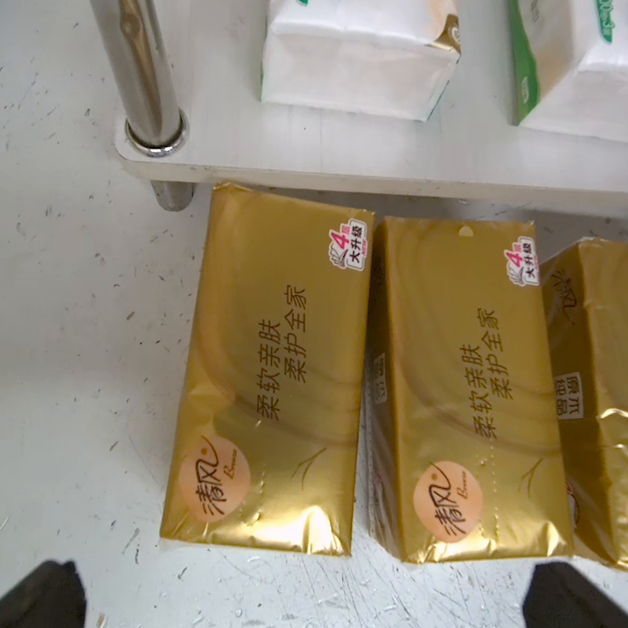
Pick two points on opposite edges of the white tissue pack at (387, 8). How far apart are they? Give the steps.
Physical size ≈ 8.5 cm
Edges: (269, 8), (456, 8)
Size in the image = 456 − 269 = 187 px
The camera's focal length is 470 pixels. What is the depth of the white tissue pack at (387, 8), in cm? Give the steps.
Distance = focal length × physical size / size in the image = 470 × 8.5 / 187 = 21.4 cm
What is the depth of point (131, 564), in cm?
25.1
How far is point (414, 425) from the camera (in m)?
0.218
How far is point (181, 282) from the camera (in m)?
0.289
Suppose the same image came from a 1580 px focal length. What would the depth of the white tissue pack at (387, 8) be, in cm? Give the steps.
Distance = focal length × physical size / size in the image = 1580 × 8.5 / 187 = 71.8 cm
